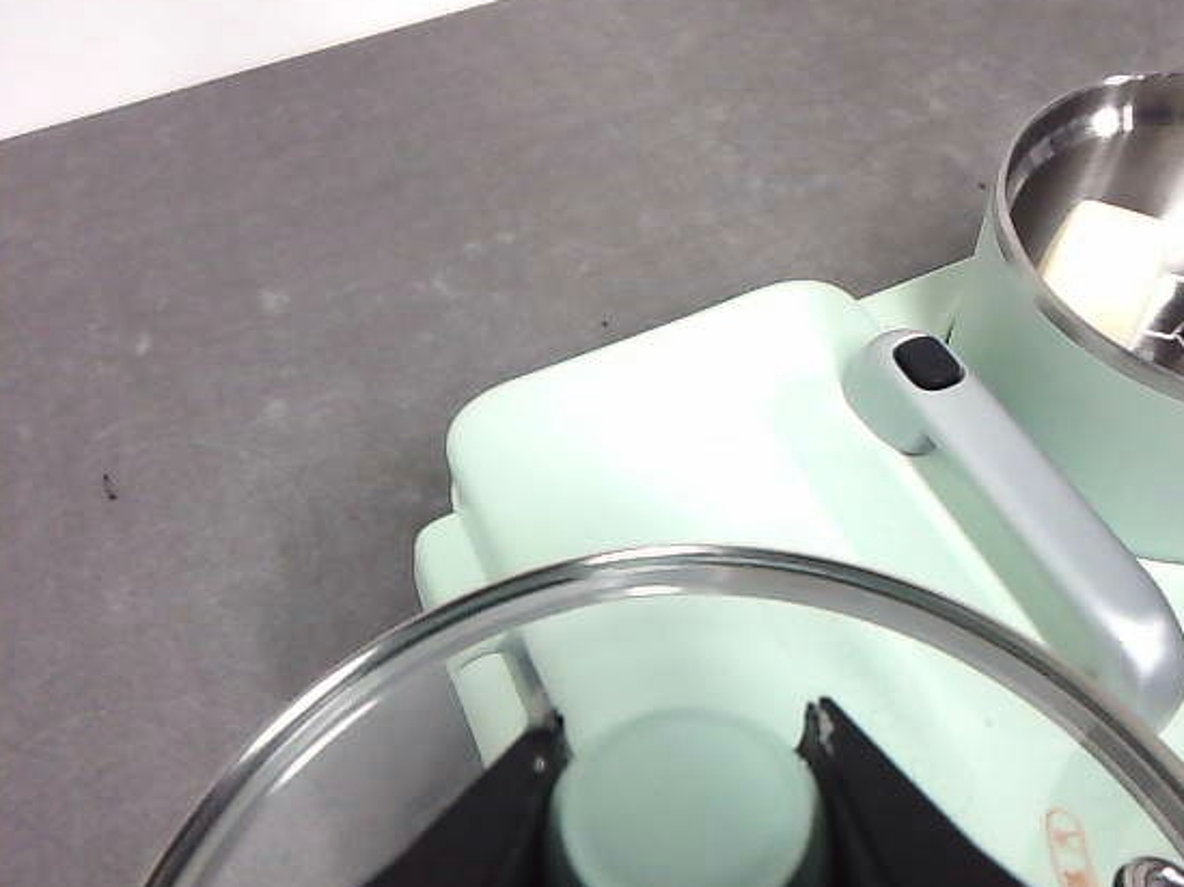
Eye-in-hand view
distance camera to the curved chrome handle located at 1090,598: 25.9cm
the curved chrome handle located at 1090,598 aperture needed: 3.4cm
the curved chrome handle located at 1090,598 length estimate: 13.7cm
